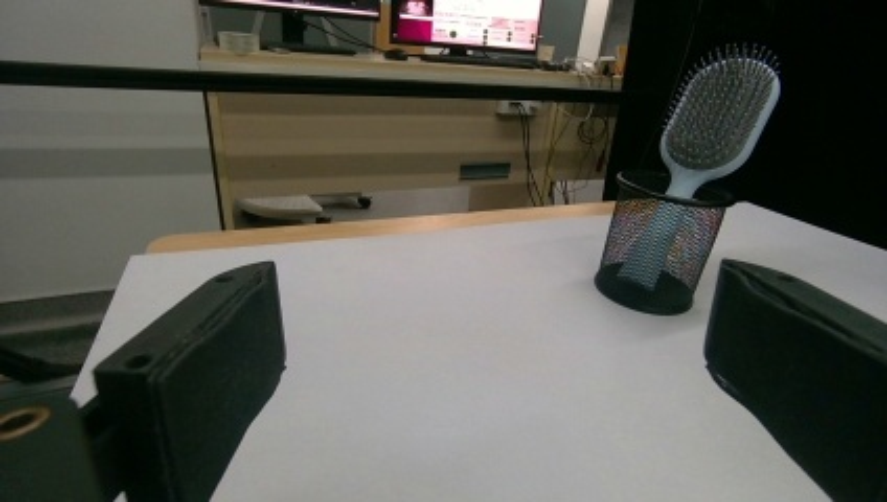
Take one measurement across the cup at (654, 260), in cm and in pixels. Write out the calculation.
Physical size ≈ 9.7 cm
Edges: (641, 311), (673, 196)
Apparent size = √((673 - 641)² + (311 - 196)²) = 119 px
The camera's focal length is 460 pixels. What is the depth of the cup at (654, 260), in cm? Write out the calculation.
Distance from the camera = focal length × physical size / apparent size = 460 × 9.7 / 119 = 37.5 cm
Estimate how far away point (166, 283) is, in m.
0.350
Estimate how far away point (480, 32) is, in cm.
175.2
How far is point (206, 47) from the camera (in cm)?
122.8
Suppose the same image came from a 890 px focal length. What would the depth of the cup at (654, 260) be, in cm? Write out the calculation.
Distance from the camera = focal length × physical size / apparent size = 890 × 9.7 / 119 = 72.5 cm
